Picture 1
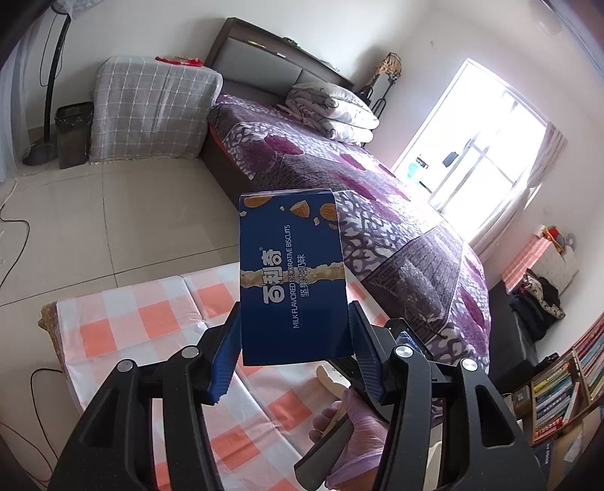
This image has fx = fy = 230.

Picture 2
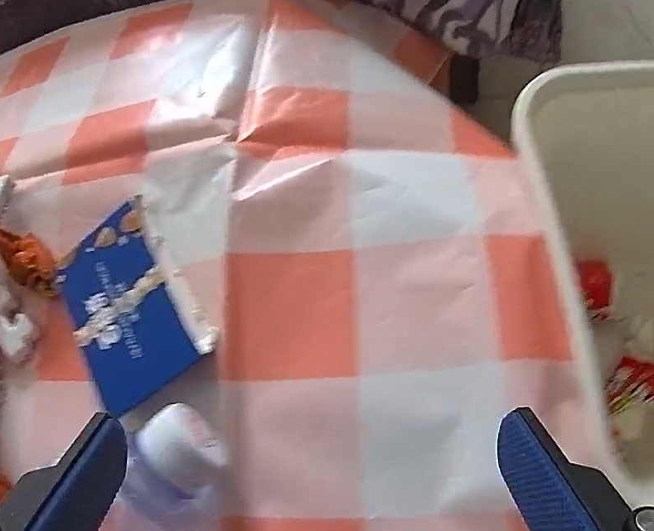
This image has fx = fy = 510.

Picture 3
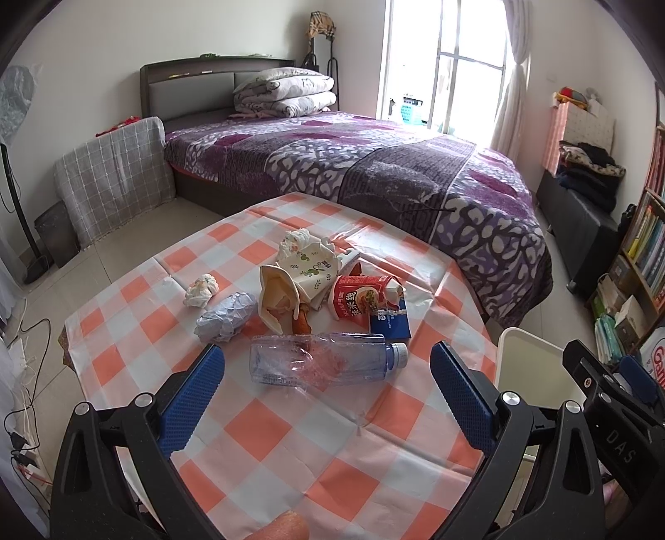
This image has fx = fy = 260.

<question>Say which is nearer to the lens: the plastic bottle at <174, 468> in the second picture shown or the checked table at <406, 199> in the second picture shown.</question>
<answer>the plastic bottle</answer>
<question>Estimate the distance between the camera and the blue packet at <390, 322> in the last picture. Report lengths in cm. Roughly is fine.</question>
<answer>34 centimetres</answer>
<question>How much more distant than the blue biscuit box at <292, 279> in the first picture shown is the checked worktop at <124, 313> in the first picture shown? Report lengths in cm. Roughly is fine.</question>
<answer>16 centimetres</answer>
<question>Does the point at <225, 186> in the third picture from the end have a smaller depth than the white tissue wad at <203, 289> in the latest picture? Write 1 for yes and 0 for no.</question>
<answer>0</answer>
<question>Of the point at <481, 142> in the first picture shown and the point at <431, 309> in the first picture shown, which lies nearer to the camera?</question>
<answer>the point at <431, 309> in the first picture shown</answer>
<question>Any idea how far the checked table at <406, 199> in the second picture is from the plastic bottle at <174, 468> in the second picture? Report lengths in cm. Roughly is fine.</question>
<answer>15 centimetres</answer>
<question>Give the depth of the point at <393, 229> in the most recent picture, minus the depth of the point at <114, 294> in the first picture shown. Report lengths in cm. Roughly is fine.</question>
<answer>27 centimetres</answer>
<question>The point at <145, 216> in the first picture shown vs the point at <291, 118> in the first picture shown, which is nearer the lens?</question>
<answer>the point at <145, 216> in the first picture shown</answer>
